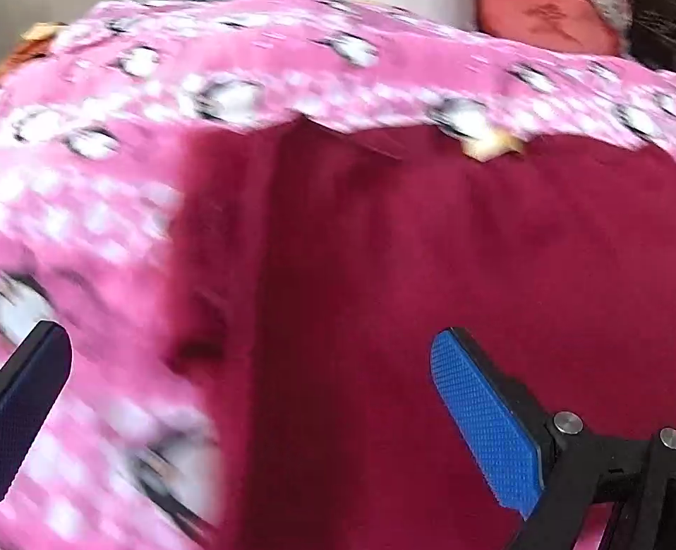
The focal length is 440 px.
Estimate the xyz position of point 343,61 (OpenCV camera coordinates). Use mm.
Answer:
(10, -177, 335)

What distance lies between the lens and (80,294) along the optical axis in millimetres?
188

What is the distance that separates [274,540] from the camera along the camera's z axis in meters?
0.13

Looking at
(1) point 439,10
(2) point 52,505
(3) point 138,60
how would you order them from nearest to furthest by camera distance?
(2) point 52,505 → (3) point 138,60 → (1) point 439,10

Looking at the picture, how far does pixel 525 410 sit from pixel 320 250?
14.8 centimetres

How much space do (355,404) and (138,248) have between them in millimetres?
140

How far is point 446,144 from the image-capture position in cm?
32.4

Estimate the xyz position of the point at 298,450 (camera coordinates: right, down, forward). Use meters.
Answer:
(-0.012, 0.064, 0.150)

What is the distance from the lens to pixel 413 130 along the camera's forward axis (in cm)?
32.1

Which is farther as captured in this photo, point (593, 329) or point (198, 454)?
point (593, 329)

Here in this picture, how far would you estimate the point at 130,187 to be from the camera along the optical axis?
0.24 meters

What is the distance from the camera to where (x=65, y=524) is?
119 millimetres

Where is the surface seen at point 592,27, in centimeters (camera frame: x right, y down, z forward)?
(65.2, -54.6, 79.4)

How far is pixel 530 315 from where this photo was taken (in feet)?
0.69

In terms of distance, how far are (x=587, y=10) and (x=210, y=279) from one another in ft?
3.68

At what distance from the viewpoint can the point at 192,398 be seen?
6.83 inches

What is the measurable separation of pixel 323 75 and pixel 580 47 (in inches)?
31.23

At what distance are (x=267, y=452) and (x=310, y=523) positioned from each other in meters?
0.03

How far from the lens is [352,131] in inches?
12.29

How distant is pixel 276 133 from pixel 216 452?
0.17 metres

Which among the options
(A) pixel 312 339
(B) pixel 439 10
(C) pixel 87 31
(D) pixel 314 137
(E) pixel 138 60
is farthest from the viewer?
(B) pixel 439 10

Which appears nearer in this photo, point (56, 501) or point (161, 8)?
point (56, 501)

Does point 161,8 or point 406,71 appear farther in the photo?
point 161,8
